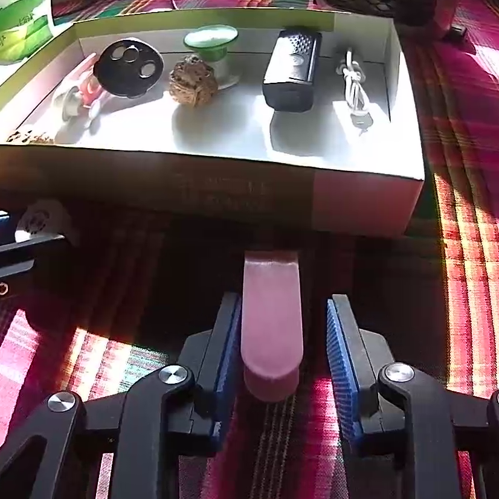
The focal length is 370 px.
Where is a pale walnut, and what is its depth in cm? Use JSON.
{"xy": [194, 86], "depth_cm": 18.6}
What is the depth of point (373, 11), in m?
0.249
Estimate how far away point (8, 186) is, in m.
0.165
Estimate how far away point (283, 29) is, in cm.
22.2
